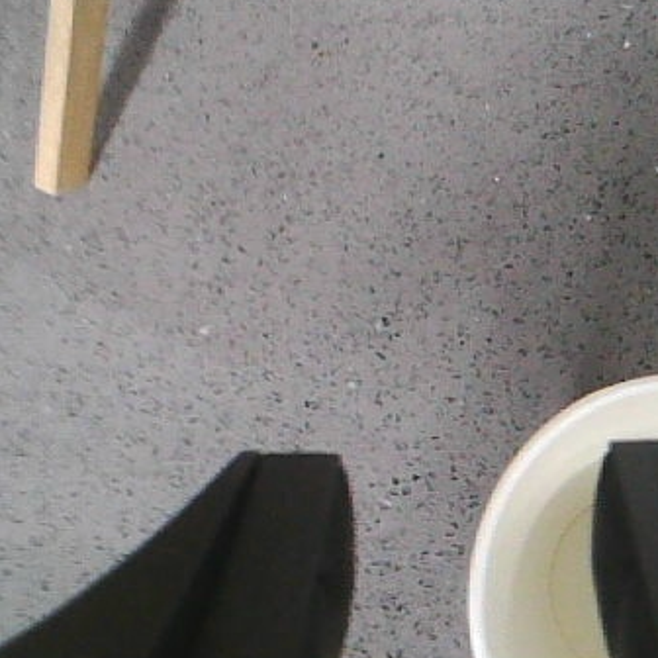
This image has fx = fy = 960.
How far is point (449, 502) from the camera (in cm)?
31.8
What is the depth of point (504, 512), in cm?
20.2
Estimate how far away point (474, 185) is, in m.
0.356
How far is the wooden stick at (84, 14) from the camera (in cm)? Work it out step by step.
Physical size ≈ 2.0 cm
Opposite edges: (49, 11), (107, 16)
Size in pixels = √((107 - 49)² + (16 - 11)²) = 58 px
Distance from the camera = focal length × physical size / size in pixels = 960 × 2.0 / 58 = 33.1 cm
